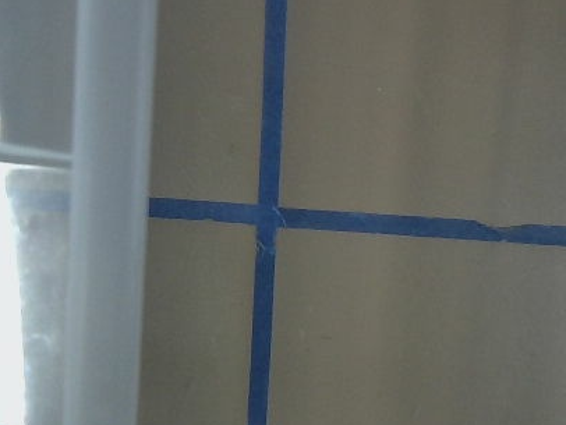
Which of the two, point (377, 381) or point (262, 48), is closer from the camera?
point (262, 48)

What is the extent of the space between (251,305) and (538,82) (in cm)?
17.6

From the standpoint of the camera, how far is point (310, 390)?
0.333 m

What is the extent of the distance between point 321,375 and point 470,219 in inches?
4.31

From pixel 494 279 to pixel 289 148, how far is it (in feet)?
0.393

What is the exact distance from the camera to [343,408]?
0.333m

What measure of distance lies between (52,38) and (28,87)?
0.084 feet

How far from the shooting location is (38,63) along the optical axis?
1.030ft

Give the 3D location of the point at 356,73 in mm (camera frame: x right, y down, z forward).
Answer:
(34, -65, 303)

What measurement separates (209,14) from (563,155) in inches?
7.06

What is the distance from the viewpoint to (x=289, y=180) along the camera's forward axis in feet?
1.031

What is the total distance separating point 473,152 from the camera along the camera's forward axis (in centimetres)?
30.4

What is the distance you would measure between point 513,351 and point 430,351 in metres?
0.042

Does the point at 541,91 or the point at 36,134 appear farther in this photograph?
the point at 36,134

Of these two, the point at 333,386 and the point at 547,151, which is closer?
the point at 547,151

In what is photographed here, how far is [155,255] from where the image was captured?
32.6 cm

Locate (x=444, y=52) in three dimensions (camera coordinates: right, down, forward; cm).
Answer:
(7.5, -7.5, 29.8)

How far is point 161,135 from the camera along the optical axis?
1.034 ft

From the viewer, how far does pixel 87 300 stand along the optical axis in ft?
1.087

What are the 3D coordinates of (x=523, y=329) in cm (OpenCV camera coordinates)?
(12.1, 5.9, 31.7)

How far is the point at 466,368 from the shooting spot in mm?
323
